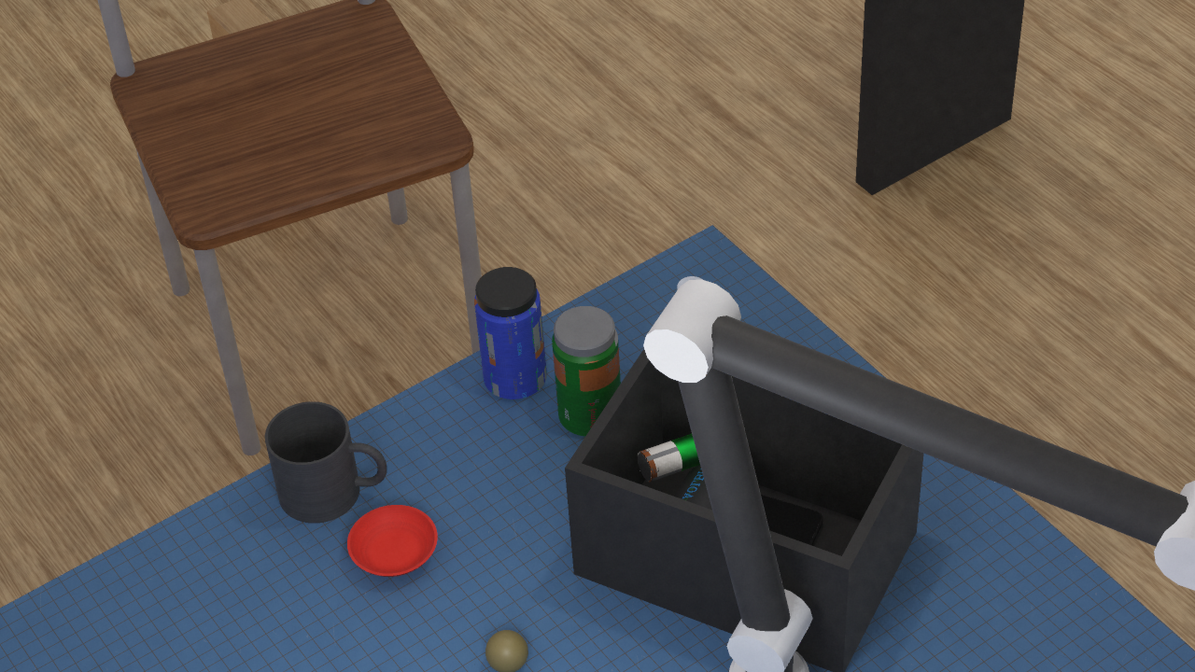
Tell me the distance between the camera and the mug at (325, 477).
2.33 metres

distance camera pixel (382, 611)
2.29 metres

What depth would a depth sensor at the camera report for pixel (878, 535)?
2.16 metres

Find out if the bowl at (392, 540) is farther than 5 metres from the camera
no

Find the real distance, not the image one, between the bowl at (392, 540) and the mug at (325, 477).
0.10 metres

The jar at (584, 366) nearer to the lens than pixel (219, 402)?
yes

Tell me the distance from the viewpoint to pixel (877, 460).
2.26 metres

